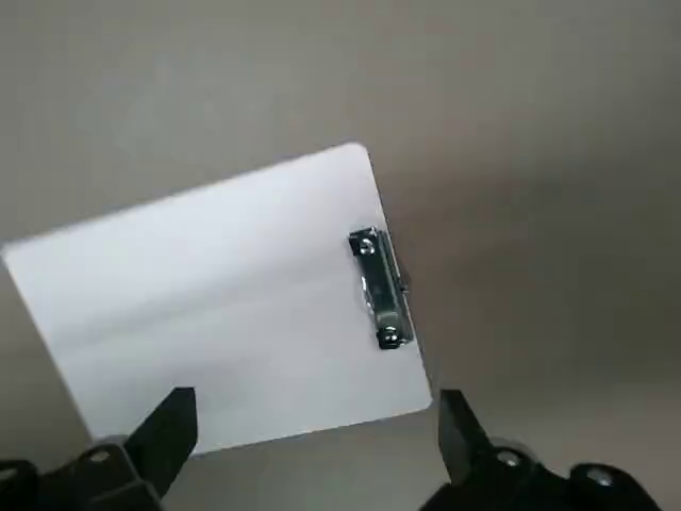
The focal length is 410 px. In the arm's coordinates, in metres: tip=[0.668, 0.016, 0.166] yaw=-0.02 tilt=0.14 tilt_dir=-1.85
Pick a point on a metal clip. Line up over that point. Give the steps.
Metal clip: at (380, 287)
Spot straight below the gripper: (343, 271)
Gap right in the picture ≈ 0.028 m
Gap up in the picture ≈ -0.009 m
Picture right, in the arm's axes = (cos(yaw), sin(yaw)) = (cos(-0.02), sin(-0.02)) = (1.000, -0.020)
Picture up, in the arm's axes = (-sin(yaw), cos(yaw)) = (0.020, 1.000)
Move = gap right × picture right + gap up × picture up = 0.028 × (1.000, -0.020) + (-0.009) × (0.020, 1.000) = (0.028, -0.010) m
Goal = tip + move = (0.668, 0.016) + (0.028, -0.010) = (0.696, 0.006) m
Distance to move = √(0.028² + (-0.010)²) = 0.030 m
Lined up before moving (within 0.02 m)? 0.030 ≥ 0.02, so no
